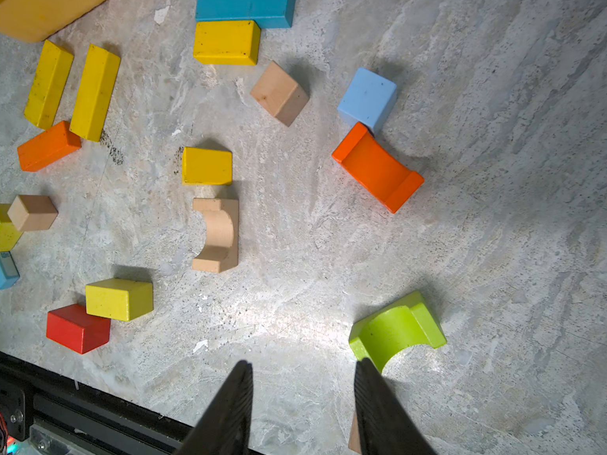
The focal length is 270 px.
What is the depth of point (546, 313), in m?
0.185
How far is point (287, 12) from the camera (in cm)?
22.0
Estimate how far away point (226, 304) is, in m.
0.257
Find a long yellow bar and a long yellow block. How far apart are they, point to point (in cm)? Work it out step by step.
Long yellow bar: pixel (56, 60), depth ≈ 29.6 cm
Long yellow block: pixel (103, 63), depth ≈ 27.5 cm
Offset across the image ≈ 7.0 cm
Depth offset = 29.6 - 27.5 = 2.1 cm
Total distance = sqrt(offset across the image^2 + depth offset^2) = sqrt(7.0^2 + 2.1^2) = 7.3 cm
